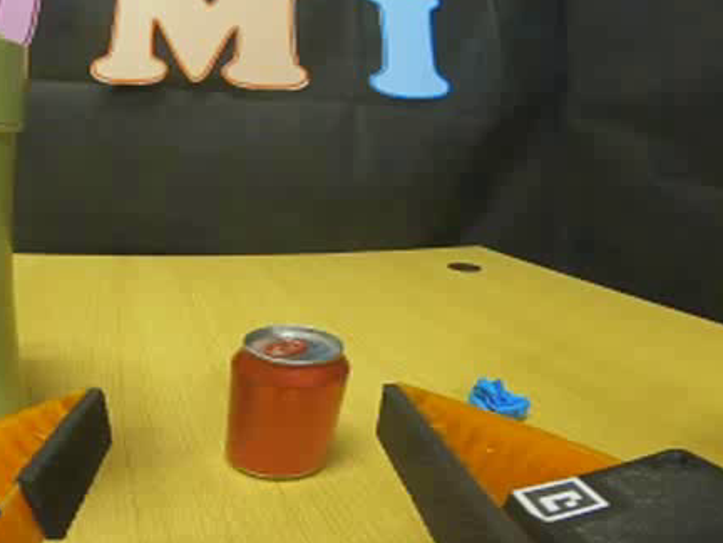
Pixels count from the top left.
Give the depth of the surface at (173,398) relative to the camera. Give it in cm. Roughly 36.4 cm
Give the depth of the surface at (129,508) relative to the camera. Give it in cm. Roughly 23.7 cm
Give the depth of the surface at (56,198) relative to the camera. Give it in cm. Roughly 69.4 cm
